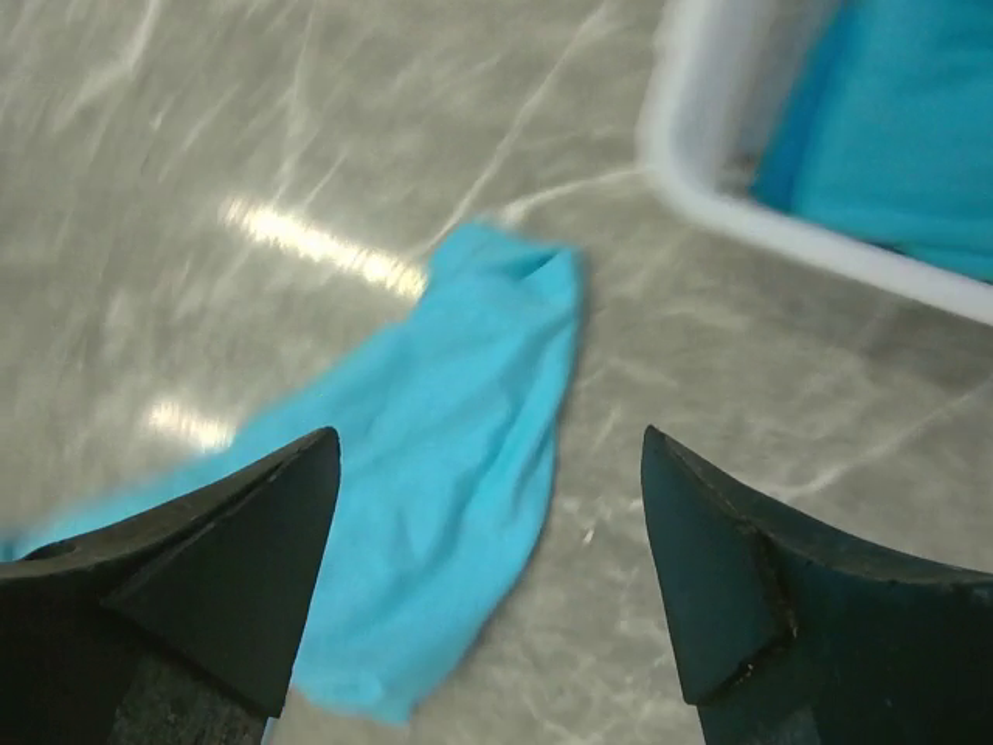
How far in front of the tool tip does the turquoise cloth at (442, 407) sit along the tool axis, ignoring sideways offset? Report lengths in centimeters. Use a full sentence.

The axial distance from the jaws to the turquoise cloth at (442, 407) is 12.4 cm.

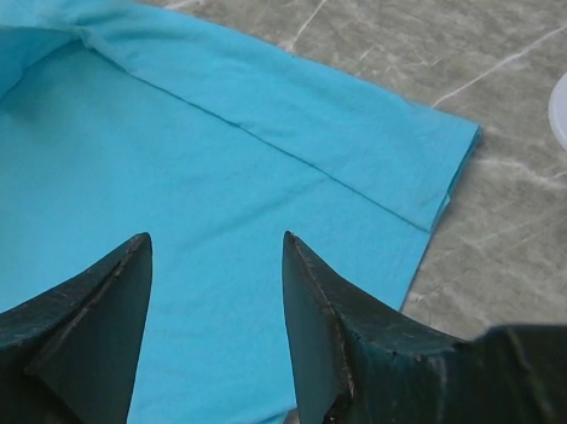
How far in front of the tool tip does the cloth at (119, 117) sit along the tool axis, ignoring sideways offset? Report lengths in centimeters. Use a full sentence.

The axial distance from the jaws to the cloth at (119, 117) is 26.2 cm.

